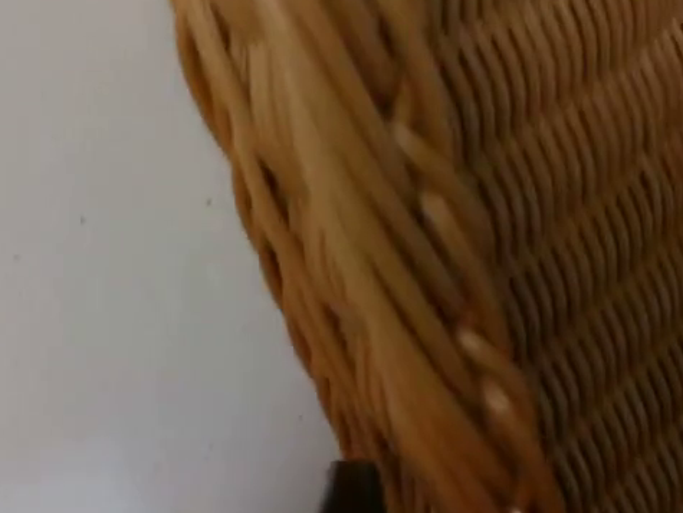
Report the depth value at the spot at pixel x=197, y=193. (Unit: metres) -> 0.152 metres.
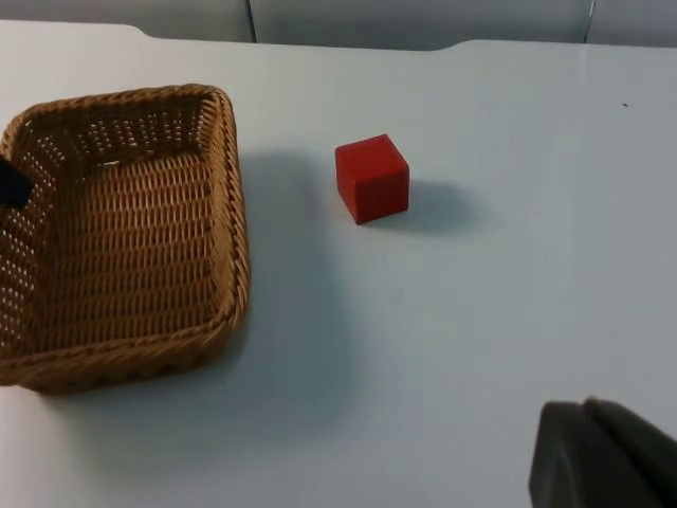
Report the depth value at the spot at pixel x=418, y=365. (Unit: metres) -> 0.459 metres.
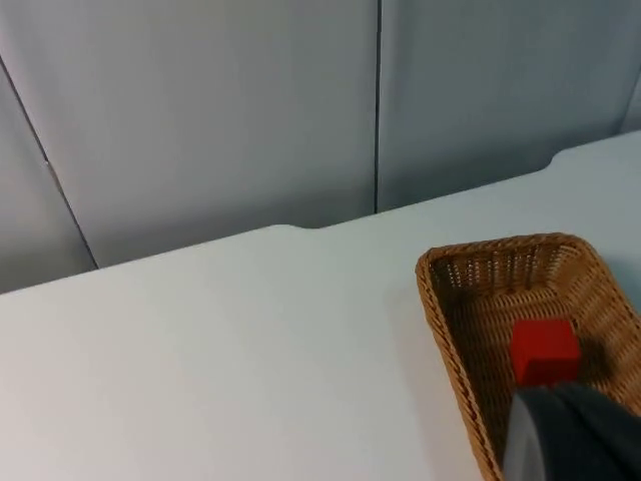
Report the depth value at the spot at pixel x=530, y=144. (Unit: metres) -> 0.910 metres.
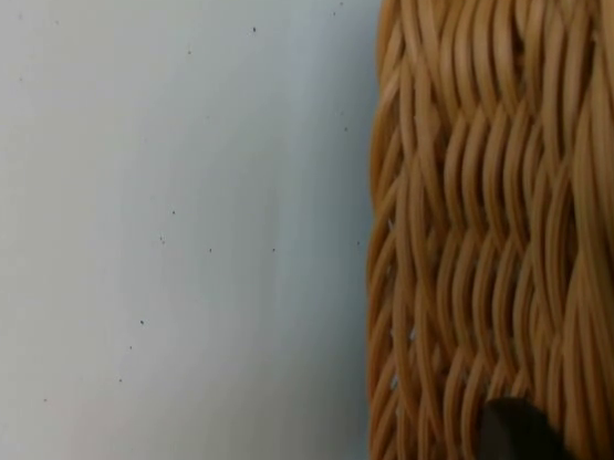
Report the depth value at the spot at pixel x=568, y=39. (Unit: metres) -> 0.109 metres.
